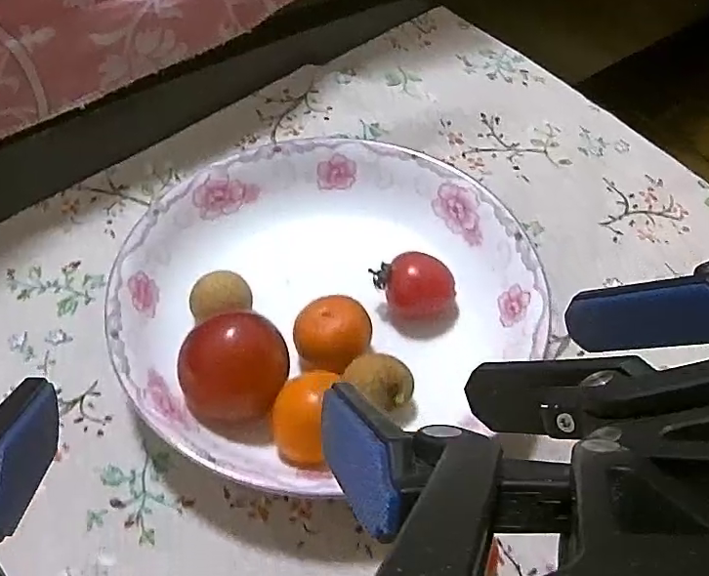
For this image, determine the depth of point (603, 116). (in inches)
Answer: About 16.4 inches
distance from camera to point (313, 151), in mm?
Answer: About 345 millimetres
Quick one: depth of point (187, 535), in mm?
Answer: About 255 millimetres
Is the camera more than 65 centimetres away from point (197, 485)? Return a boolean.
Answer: False
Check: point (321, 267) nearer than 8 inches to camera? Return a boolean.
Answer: False
